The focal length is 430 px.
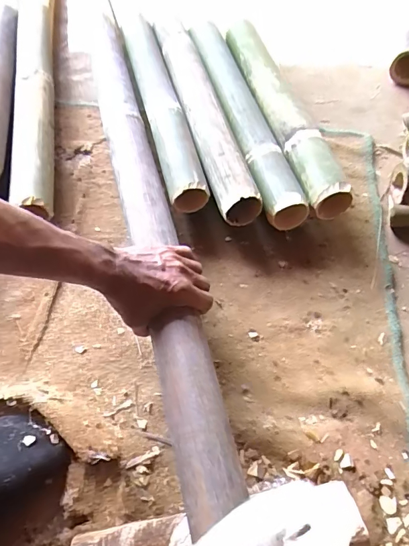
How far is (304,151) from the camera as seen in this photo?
0.681 meters

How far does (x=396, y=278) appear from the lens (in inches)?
25.95

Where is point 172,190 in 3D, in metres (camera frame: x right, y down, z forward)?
(-0.048, -0.123, 0.641)

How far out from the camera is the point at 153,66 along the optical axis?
84.0cm

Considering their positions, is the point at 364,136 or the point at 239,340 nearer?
the point at 239,340

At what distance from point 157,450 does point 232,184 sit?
0.375 meters

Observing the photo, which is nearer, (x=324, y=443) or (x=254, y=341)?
(x=324, y=443)

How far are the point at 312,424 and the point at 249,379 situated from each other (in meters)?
0.096

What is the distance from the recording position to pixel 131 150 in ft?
2.219

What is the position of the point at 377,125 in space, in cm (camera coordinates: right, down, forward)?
(34.6, -29.5, 85.4)

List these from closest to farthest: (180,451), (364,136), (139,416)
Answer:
(180,451) → (139,416) → (364,136)

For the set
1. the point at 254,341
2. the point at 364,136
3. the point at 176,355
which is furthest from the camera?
the point at 364,136

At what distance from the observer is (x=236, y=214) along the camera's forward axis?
643mm

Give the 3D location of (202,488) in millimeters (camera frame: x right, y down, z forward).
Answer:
(-2, 208, 413)

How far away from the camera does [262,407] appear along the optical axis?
553mm

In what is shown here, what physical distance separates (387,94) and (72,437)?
2.867 ft

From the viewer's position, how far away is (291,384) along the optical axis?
56.9 cm

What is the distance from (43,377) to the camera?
1.848ft

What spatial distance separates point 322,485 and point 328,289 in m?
0.278

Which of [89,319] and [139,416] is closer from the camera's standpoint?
[139,416]

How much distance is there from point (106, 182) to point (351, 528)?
605 millimetres

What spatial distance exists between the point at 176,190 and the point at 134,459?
0.372 metres

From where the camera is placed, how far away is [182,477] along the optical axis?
1.416ft
